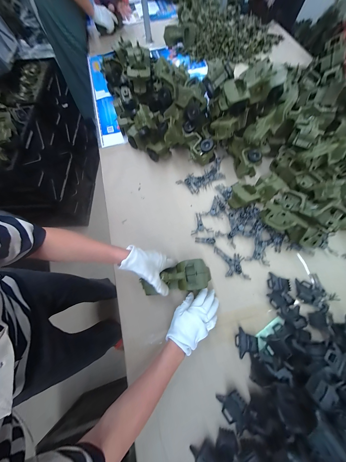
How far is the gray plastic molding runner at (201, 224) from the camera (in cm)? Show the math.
Endpoints: (196, 213), (196, 234)
Actual span ~ 7.3 cm
Span in the image = 234 - 213 = 21 px
Focal length ~ 160 px
Depth = focal length * actual span / span in the image = 160 * 7.3 / 21 = 55.6 cm
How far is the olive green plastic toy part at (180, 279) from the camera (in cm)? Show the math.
Endpoints: (145, 294), (208, 267)
Actual span ~ 18.8 cm
Span in the image = sqrt((208 - 145)**2 + (294 - 267)**2) = 69 px
Depth = focal length * actual span / span in the image = 160 * 18.8 / 69 = 43.6 cm
